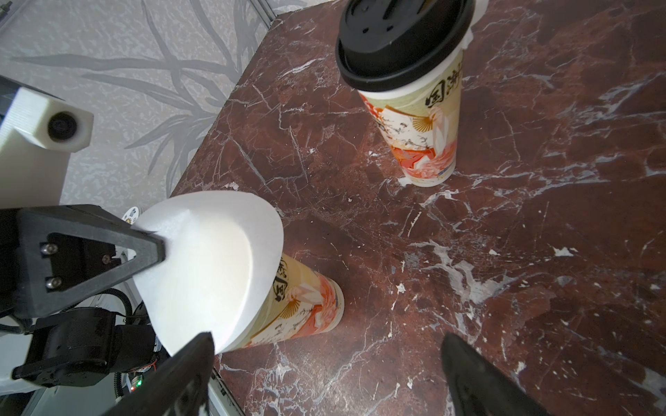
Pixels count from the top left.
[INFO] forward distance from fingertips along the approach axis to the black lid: 3.8 inches.
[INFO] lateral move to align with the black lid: Right 1.5 inches.
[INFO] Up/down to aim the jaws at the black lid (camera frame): Up.
